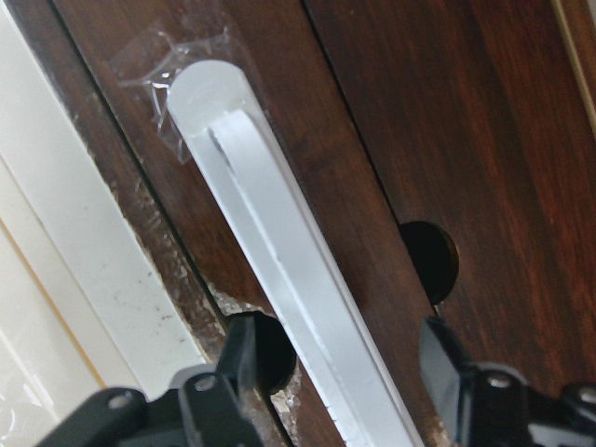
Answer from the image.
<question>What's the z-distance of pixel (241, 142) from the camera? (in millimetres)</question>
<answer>130</answer>
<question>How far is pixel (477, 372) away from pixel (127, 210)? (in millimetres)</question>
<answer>128</answer>
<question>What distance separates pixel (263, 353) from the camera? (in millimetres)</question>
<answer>178</answer>
